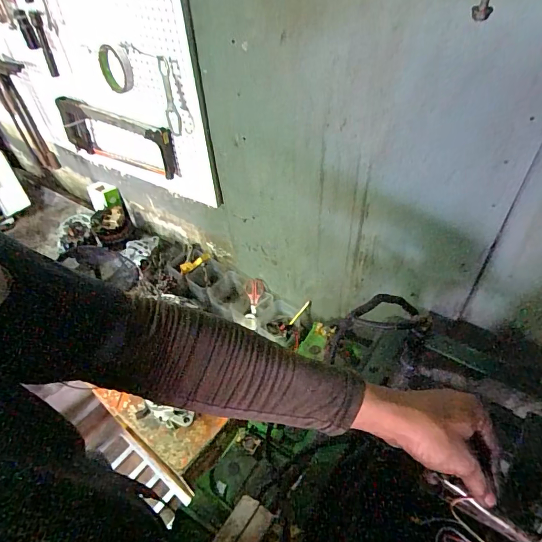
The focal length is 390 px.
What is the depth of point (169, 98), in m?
0.78
